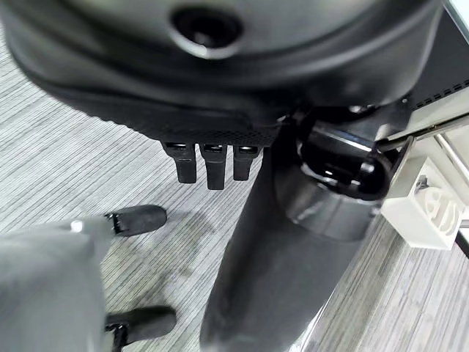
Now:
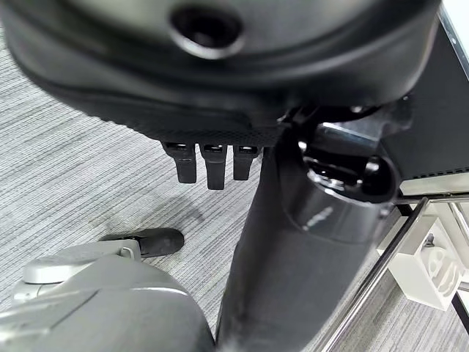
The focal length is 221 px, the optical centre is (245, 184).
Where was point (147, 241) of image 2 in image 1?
[126, 217]
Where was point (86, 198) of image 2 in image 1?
[56, 185]
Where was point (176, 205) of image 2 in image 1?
[153, 181]
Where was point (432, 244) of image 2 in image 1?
[426, 185]
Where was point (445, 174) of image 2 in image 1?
[425, 106]
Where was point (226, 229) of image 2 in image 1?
[210, 198]
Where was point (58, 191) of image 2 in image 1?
[27, 181]
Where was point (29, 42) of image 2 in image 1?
on the gripper
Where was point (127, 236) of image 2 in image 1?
[105, 214]
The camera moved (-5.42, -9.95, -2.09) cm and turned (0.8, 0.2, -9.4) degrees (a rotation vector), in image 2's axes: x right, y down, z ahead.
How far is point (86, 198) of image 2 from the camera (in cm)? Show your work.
In image 1: (56, 185)
Lens distortion: small
Corrected for the turn = (56, 185) rotated by (-0.8, -0.2, 9.4) degrees = (57, 157)
Parallax in y = 157 − 198 = -41 px
Pixels from centre = 157 − 184 = -27 px
Depth = (focal length × move down − pixels from centre × move ahead) ÷ parallax = (221 × (-9.95) − (-27) × (-2.09)) ÷ (-41) = (-2198.95 − 56.43) ÷ (-41) = -2255.38 ÷ (-41) = 55.0 cm
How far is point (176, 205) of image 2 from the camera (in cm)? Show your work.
In image 1: (153, 181)
Lens distortion: small
Corrected for the turn = (153, 181) rotated by (-0.8, -0.2, 9.4) degrees = (154, 169)
Parallax in y = 169 − 205 = -36 px
Pixels from centre = 169 − 184 = -15 px
Depth = (focal length × move down − pixels from centre × move ahead) ÷ parallax = (221 × (-9.95) − (-15) × (-2.09)) ÷ (-36) = (-2198.95 − 31.35) ÷ (-36) = -2230.3 ÷ (-36) = 62.0 cm
